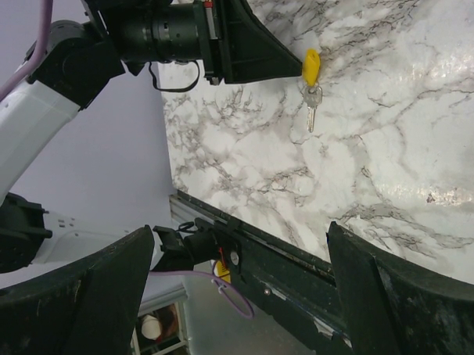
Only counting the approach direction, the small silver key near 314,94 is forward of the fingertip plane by 9 inches.
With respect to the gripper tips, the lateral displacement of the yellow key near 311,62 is 3 inches to the right.
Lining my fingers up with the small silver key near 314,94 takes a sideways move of 3 inches to the right.
